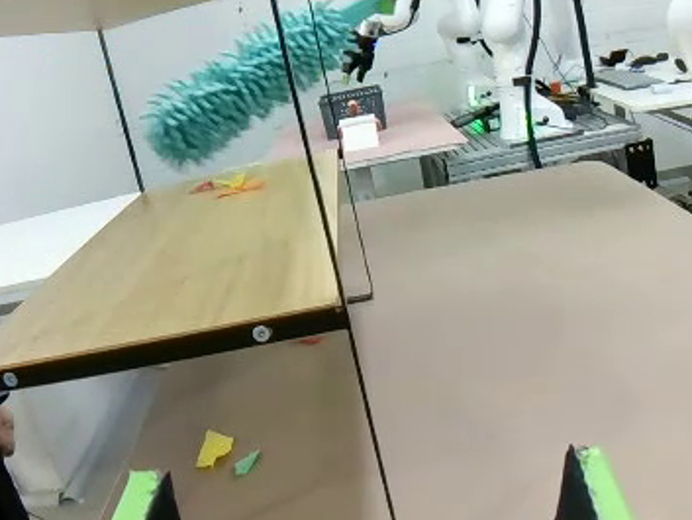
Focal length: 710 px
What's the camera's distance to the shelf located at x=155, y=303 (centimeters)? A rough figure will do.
I'd estimate 35 centimeters.

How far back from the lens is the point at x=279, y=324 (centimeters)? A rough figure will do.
31 centimeters from the camera.

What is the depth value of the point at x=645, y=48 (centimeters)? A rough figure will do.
Close to 338 centimeters.

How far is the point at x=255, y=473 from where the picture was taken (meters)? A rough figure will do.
That's 0.47 meters.

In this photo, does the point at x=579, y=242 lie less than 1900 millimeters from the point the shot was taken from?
yes

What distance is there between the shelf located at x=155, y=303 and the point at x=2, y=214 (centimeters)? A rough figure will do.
My estimate is 197 centimeters.

